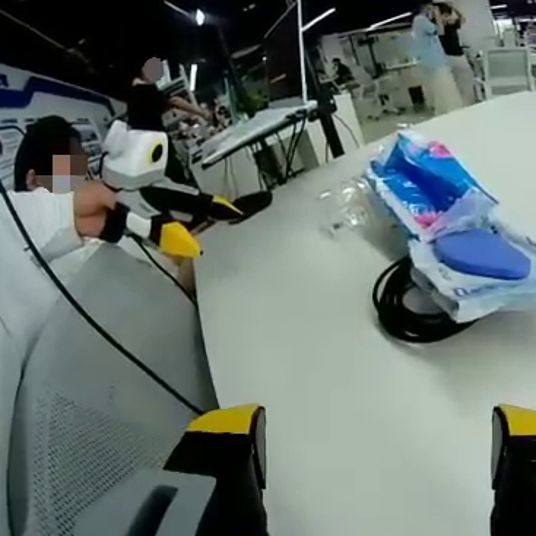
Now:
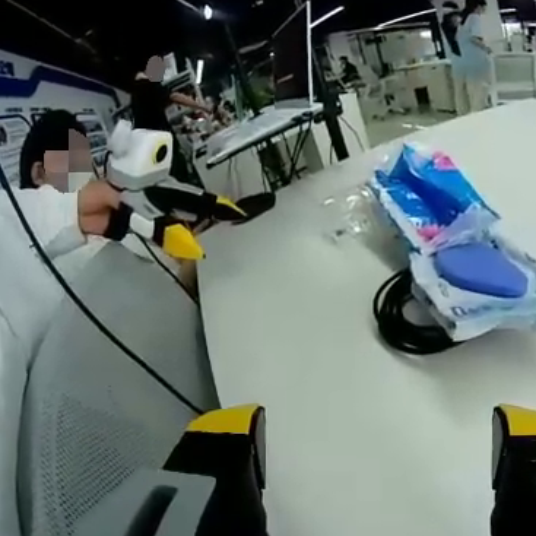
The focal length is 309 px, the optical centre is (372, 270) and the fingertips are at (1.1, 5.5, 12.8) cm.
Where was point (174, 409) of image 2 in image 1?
[172, 409]
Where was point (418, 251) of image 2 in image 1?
[417, 238]
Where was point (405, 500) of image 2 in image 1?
[409, 493]
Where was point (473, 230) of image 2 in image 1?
[471, 216]
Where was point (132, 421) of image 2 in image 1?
[129, 421]
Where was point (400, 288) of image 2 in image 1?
[400, 277]
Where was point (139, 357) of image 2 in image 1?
[137, 358]
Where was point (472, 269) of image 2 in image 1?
[473, 253]
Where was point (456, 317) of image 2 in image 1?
[458, 297]
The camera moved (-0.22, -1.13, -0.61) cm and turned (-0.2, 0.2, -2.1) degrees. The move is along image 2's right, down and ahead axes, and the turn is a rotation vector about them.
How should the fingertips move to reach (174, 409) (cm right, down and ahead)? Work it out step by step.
In image 1: (172, 409)
Lens distortion: too large to triangulate
Depth by eye ≈ 23.4 cm
Right of the camera ≈ -19.4 cm
Down from the camera ≈ 13.6 cm
From the fingertips = (right, down, depth) − fingertips = (-19.4, 13.6, 23.4) − (1.1, 5.5, 12.8) = (-20.5, 8.1, 10.6) cm
Would the fingertips close on that exact spot? no
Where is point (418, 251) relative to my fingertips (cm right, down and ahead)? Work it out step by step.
In image 1: (417, 238)
Lens distortion: too large to triangulate
Depth by eye ≈ 29.1 cm
Right of the camera = (x − centre x) × depth / focal length = (418 − 372) × 29.1 / 309 = 4.3 cm
Down from the camera = (y − centre y) × depth / focal length = (251 − 270) × 29.1 / 309 = -1.8 cm
From the fingertips = (right, down, depth) − fingertips = (4.3, -1.8, 29.1) − (1.1, 5.5, 12.8) = (3.2, -7.3, 16.3) cm
Would the fingertips close on that exact spot? no
